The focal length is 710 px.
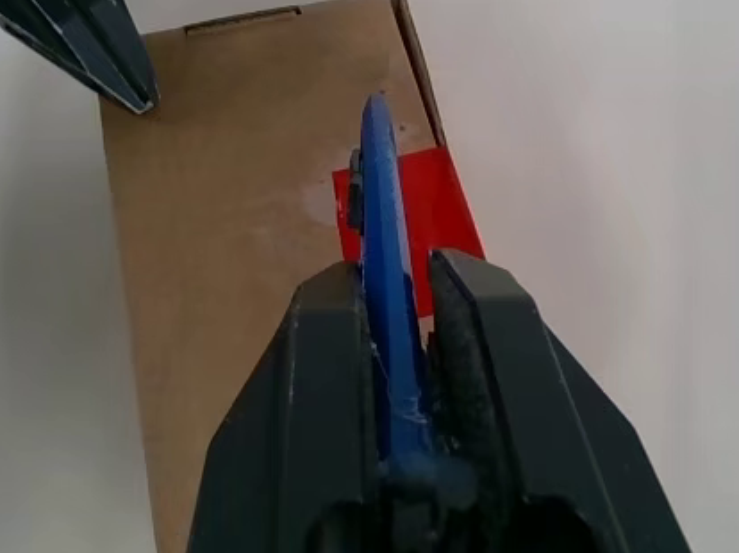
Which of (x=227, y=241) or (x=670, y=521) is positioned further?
(x=227, y=241)

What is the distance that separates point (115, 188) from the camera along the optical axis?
0.174 meters

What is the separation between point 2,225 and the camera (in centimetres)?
23.2

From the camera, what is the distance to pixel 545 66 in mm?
259

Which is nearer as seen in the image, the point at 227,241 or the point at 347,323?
the point at 347,323

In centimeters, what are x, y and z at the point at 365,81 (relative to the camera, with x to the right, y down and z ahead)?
(-0.1, -5.1, 18.0)

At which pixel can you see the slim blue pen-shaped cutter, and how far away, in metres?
(384, 257), 0.087 metres

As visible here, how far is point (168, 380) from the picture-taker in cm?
16.2

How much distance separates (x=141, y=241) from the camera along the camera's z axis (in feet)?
0.559

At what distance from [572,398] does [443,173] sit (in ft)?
0.359

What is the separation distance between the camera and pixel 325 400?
0.065 metres

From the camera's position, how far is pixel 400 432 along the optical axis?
2.72 inches

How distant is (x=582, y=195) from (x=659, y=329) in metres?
0.051

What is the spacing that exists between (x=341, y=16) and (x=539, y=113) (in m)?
0.096

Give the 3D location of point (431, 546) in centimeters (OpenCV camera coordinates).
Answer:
(0.5, 2.4, 6.4)

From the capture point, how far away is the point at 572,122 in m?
0.251

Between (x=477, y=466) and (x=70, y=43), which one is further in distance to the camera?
(x=70, y=43)

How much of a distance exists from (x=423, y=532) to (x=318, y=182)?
0.395 ft
